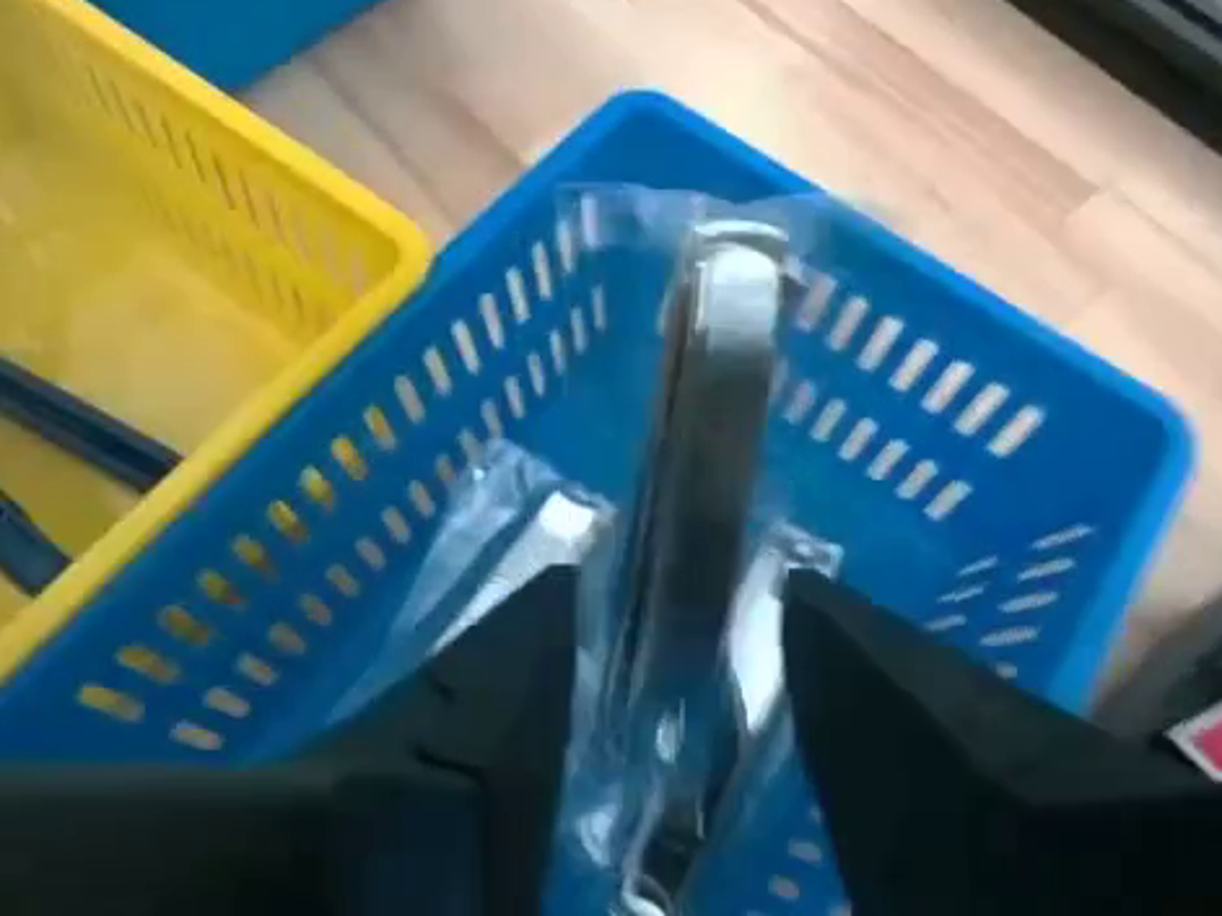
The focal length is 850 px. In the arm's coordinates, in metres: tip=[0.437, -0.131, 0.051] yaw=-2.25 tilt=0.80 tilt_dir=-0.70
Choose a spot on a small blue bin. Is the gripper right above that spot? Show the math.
Small blue bin: at (937, 473)
Going straight down, the gripper lands at: (696, 595)
Offset right in the image ≈ 0.054 m
Offset up in the image ≈ 0.037 m
Image right, in the arm's axes = (cos(yaw), sin(yaw)) = (cos(-2.25), sin(-2.25)) = (-0.628, -0.778)
Image up, in the arm's axes = (-sin(yaw), cos(yaw)) = (0.778, -0.628)
Move = offset right · image right + offset up · image up = 0.054 · (-0.628, -0.778) + 0.037 · (0.778, -0.628) = (-0.005, -0.065) m
Goal = tip + move = (0.437, -0.131) + (-0.005, -0.065) = (0.432, -0.196) m
Length of the move = √((-0.005)² + (-0.065)²) = 0.065 m
Lined up (within 0.02 m)? 0.065 ≥ 0.02, so no
